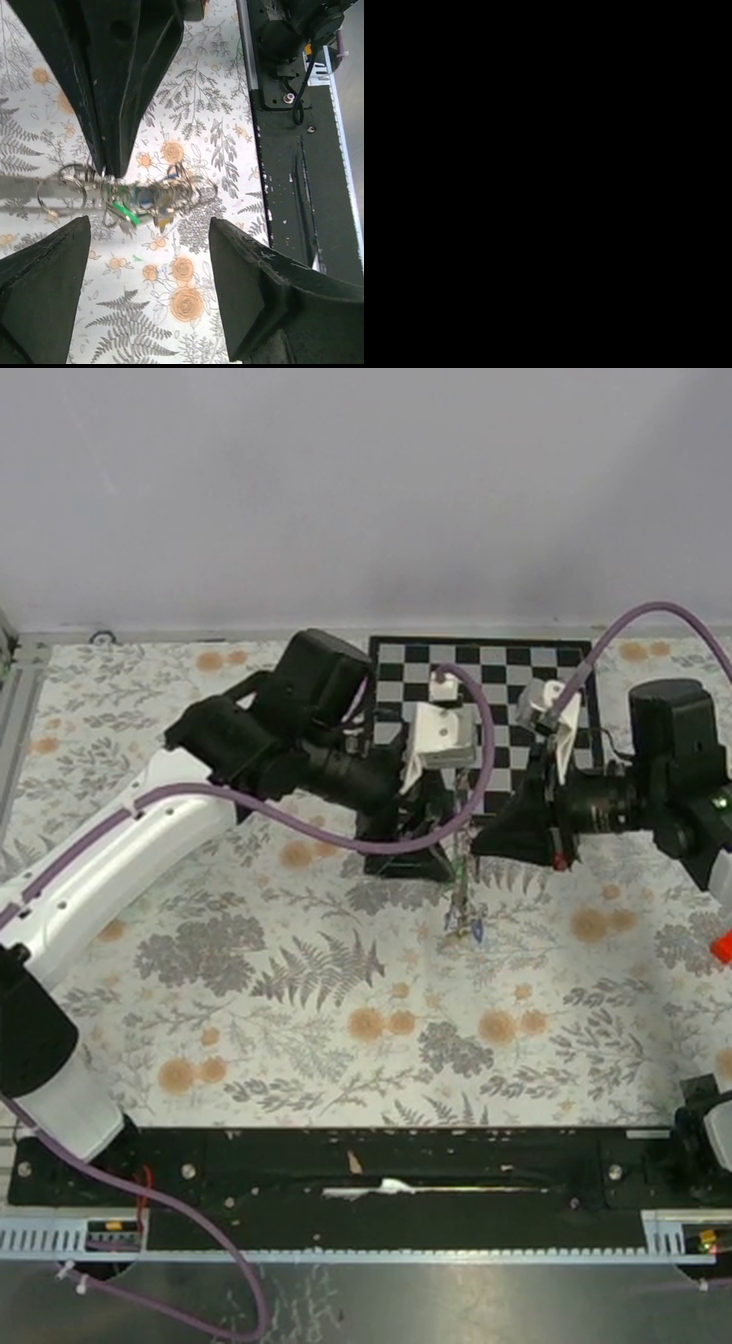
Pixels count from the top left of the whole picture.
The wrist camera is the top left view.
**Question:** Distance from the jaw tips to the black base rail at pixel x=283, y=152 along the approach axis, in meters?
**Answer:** 0.238 m

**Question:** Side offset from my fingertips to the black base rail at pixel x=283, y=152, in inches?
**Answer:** right: 7.1 in

